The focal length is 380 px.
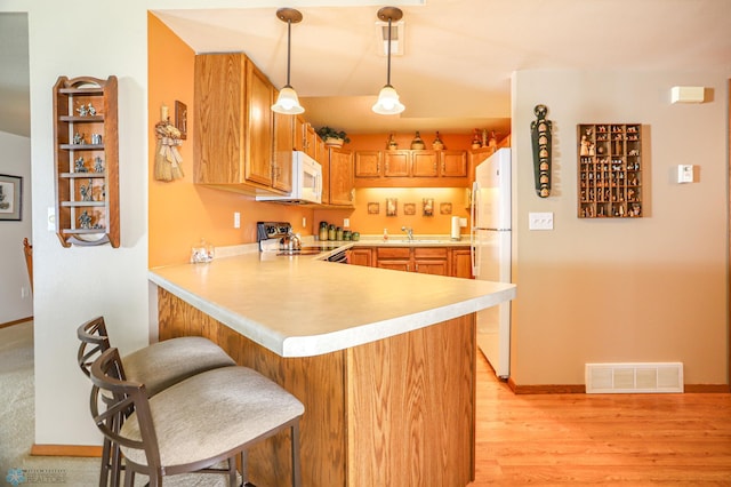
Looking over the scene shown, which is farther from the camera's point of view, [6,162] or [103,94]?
[6,162]

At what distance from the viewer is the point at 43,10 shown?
5.95 ft

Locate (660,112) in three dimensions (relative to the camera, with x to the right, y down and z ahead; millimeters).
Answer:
(2003, -887, 2570)

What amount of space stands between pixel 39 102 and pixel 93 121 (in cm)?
32

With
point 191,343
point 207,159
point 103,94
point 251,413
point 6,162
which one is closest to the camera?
point 251,413

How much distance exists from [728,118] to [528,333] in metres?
1.98

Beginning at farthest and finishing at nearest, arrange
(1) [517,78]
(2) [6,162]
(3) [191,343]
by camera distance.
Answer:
(2) [6,162] → (1) [517,78] → (3) [191,343]

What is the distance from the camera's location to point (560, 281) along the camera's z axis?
103 inches

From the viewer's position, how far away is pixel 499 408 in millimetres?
2383

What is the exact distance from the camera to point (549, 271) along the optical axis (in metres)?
2.62

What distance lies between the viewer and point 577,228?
2.60m

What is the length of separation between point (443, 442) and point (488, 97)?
8.80 ft

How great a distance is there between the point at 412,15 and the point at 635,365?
8.67ft

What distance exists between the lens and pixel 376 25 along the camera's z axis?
1.92 meters

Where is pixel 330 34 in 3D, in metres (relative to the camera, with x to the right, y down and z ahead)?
(-0.19, -1.12, 2.03)

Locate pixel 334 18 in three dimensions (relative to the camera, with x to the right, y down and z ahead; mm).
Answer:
(-156, -1113, 1879)

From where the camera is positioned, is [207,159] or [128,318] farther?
[207,159]

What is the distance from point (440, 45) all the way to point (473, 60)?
1.09 ft

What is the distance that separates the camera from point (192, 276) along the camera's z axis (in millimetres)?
1667

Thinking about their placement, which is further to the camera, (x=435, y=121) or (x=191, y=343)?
(x=435, y=121)

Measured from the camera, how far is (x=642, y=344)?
262 cm

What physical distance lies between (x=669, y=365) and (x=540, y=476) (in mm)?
1583

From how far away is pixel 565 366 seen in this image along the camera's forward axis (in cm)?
262
